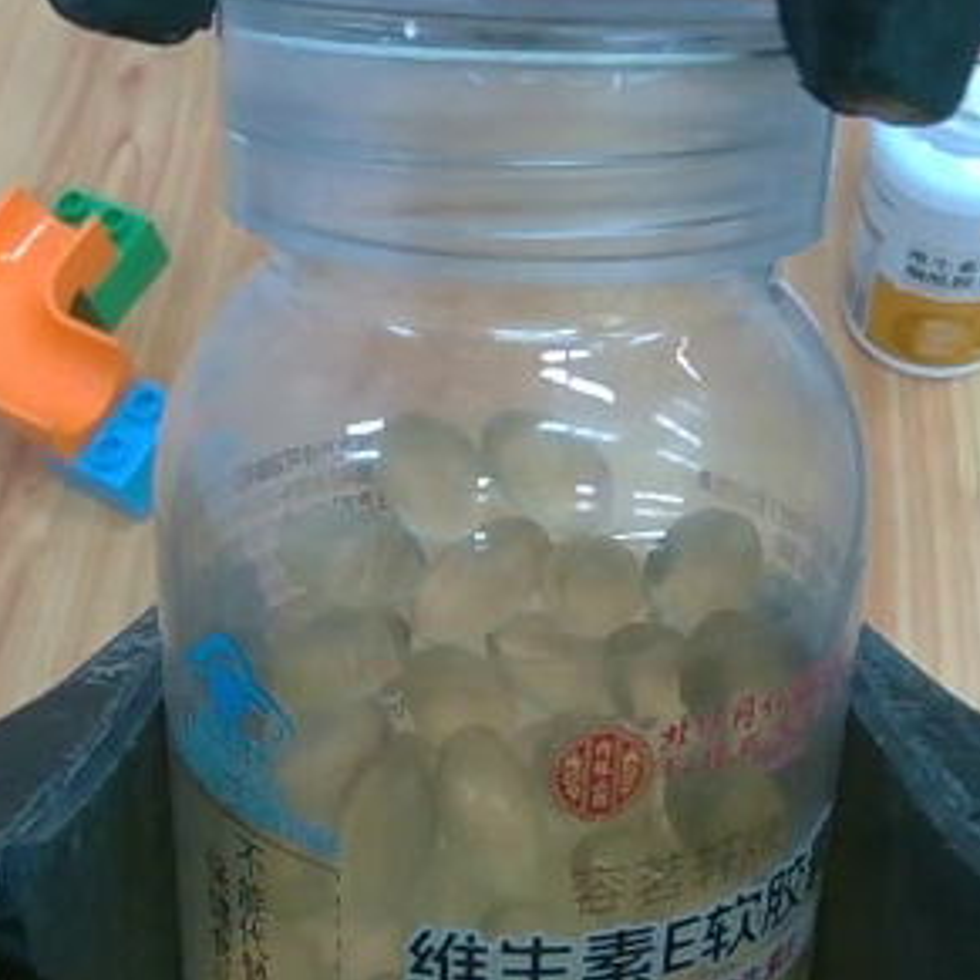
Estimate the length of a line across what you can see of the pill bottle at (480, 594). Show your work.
Real size ~ 4.5 cm
Edge pixels: (163, 594), (857, 594)
Size in the image = 857 - 163 = 694 px
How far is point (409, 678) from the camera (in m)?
0.08
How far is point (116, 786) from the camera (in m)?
0.09
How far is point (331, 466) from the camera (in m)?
0.08
